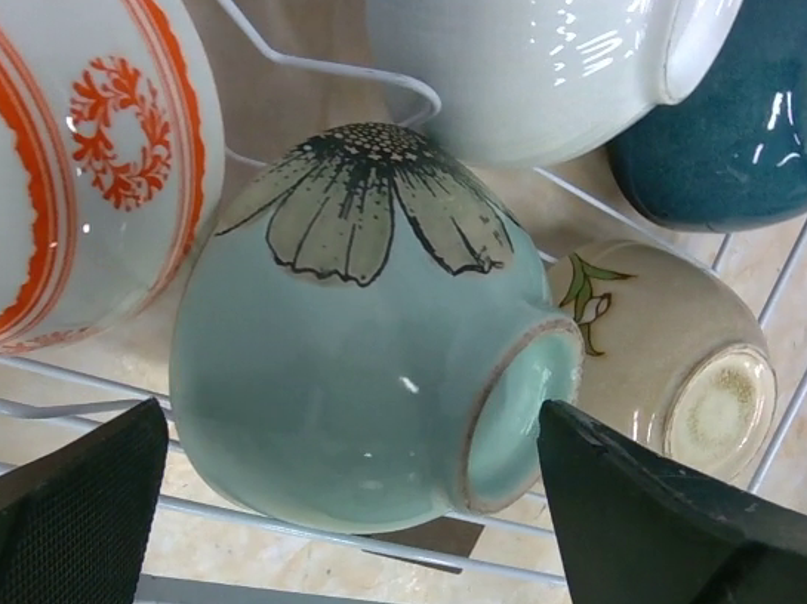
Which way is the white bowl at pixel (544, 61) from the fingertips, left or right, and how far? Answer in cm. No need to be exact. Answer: 5 cm to the right
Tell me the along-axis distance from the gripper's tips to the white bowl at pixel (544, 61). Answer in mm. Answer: 66 mm
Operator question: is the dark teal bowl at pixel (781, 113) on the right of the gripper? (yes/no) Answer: yes
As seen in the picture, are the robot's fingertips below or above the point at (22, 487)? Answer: above
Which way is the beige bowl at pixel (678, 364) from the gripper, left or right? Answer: right
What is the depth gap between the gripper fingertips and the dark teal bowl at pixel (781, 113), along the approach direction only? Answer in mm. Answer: 112 mm
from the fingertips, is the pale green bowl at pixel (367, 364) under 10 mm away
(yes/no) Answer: no
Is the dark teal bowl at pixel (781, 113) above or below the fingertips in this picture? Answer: above
